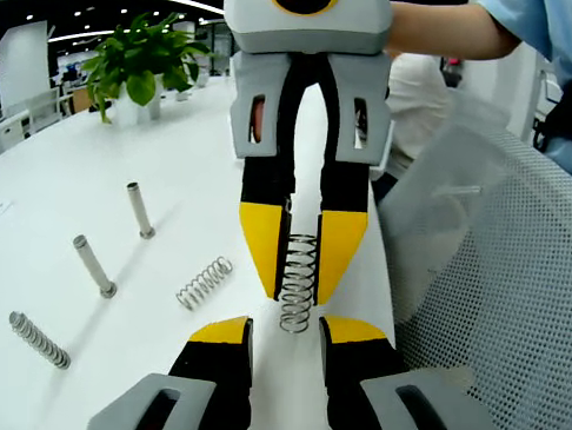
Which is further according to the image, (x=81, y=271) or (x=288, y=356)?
(x=81, y=271)

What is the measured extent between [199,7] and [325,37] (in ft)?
20.94

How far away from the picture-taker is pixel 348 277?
0.21 meters

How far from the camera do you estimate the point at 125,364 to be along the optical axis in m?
0.12

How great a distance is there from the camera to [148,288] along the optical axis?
7.09 inches

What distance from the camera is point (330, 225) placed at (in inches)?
4.36

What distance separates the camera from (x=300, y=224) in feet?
0.88

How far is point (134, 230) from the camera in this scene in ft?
0.77

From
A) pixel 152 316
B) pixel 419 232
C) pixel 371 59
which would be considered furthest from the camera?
pixel 419 232

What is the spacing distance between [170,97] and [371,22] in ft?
3.43

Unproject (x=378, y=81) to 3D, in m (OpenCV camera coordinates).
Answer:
(0.047, -0.066, 0.107)

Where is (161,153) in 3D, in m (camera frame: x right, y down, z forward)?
(-0.223, -0.108, 0.401)

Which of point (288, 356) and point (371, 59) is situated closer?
point (371, 59)

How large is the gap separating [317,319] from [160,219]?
194 millimetres

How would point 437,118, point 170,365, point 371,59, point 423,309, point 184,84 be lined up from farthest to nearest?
1. point 437,118
2. point 184,84
3. point 423,309
4. point 170,365
5. point 371,59

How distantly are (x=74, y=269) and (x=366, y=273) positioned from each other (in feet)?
0.92

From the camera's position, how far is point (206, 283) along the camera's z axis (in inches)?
7.58

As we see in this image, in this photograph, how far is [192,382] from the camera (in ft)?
0.18

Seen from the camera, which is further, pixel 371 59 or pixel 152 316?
pixel 152 316

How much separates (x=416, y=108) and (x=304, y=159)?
0.53 meters

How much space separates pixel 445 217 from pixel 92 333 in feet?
1.07

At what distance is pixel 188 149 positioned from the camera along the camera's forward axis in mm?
421

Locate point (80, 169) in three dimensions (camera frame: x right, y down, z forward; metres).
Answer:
(-0.379, -0.079, 0.342)
